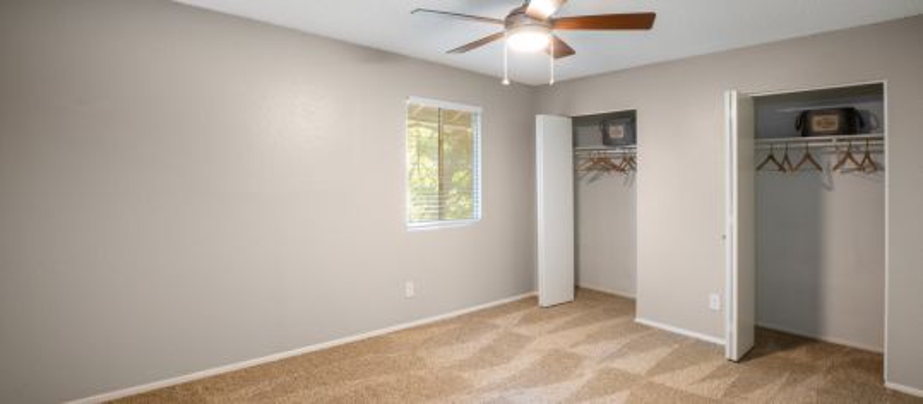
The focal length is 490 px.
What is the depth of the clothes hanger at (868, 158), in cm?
356.3
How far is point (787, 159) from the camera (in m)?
3.97
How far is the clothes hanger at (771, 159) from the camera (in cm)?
403.9
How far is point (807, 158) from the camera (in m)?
3.86
